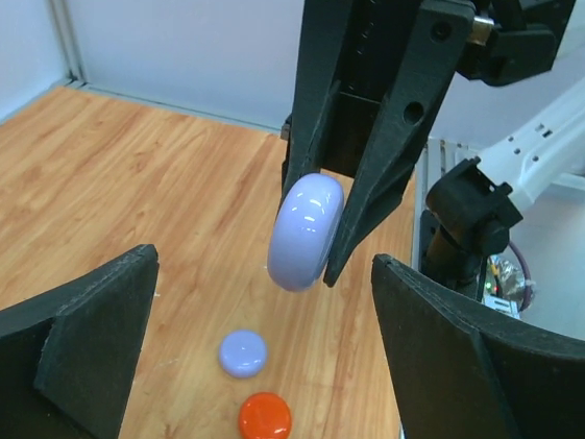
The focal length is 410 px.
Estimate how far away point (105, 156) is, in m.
0.659
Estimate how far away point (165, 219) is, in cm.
56.5
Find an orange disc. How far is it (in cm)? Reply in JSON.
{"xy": [264, 416], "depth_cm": 36.4}
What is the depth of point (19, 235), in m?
0.529
